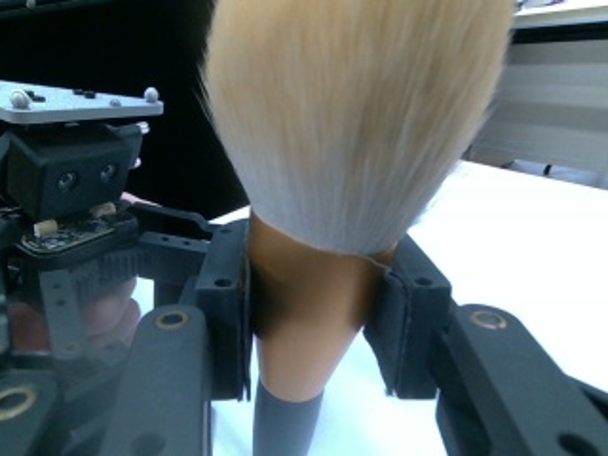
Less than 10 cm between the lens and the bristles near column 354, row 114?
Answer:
yes
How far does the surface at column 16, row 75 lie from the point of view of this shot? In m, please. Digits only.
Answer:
0.943
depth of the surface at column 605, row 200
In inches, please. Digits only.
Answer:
16.8
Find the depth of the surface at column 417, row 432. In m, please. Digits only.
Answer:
0.229
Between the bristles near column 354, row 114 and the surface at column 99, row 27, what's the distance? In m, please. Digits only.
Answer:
1.214
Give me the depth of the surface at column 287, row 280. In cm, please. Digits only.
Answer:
8.3
